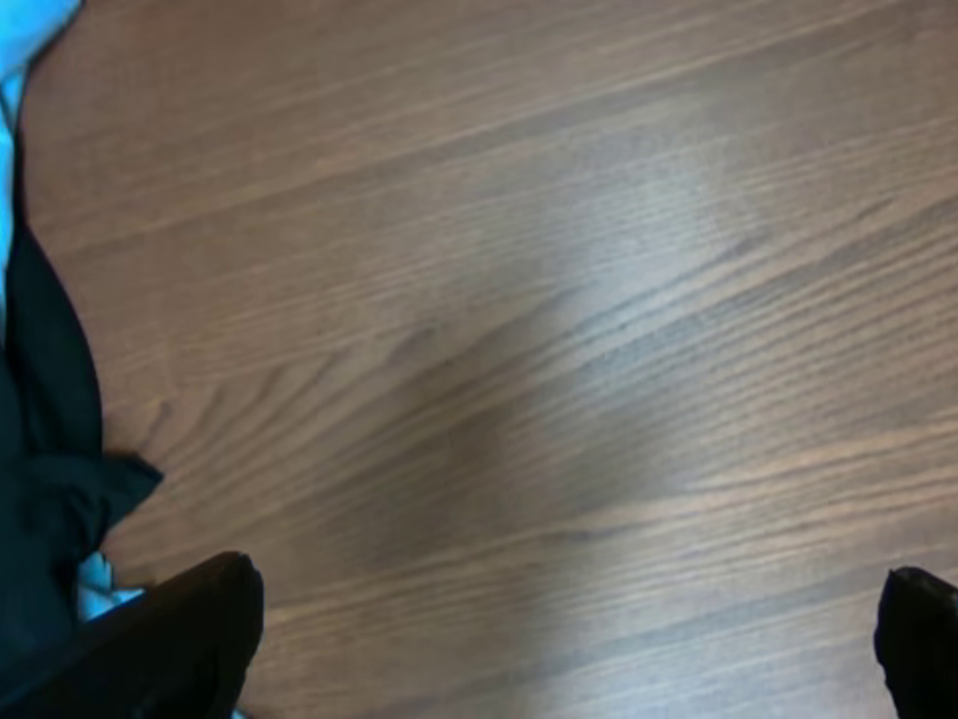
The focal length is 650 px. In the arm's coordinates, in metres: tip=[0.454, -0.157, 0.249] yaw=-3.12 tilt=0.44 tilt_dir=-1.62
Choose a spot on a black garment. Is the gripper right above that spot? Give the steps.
Black garment: at (34, 496)
Going straight down, the gripper lands at: (558, 418)
Gap right in the image: about -0.255 m
Gap up in the image: about -0.037 m
Image right, in the arm's axes = (cos(yaw), sin(yaw)) = (cos(-3.12), sin(-3.12)) = (-1.000, -0.022)
Image up, in the arm's axes = (-sin(yaw), cos(yaw)) = (0.022, -1.000)
Move = gap right * image right + gap up * image up = -0.255 * (-1.000, -0.022) + (-0.037) * (0.022, -1.000) = (0.254, 0.043) m
Goal = tip + move = (0.454, -0.157) + (0.254, 0.043) = (0.708, -0.114) m
Distance to move = sqrt(0.254^2 + 0.043^2) = 0.258 m
Lined up (within 0.02 m)? 0.258 >= 0.02, so no
